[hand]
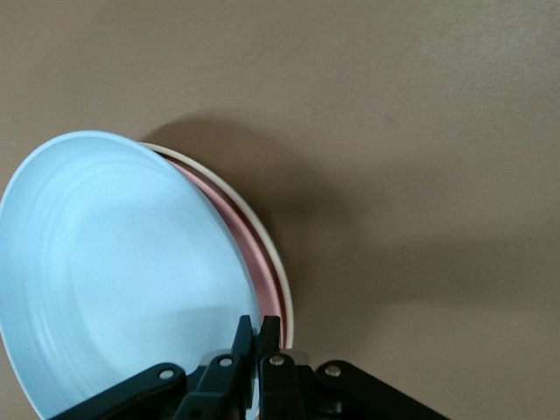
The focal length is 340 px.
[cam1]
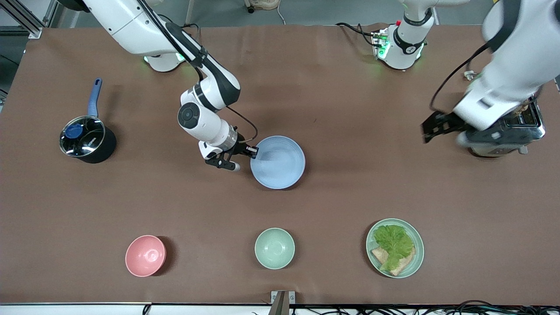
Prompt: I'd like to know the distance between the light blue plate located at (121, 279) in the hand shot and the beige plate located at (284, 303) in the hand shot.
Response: around 0.103 m

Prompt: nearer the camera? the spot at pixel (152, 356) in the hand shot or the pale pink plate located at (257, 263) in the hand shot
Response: the pale pink plate located at (257, 263) in the hand shot

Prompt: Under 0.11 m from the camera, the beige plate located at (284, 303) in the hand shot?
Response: no

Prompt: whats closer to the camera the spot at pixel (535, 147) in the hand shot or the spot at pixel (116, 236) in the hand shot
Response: the spot at pixel (535, 147) in the hand shot

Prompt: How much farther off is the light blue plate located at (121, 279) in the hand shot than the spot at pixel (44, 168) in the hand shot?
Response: around 0.028 m

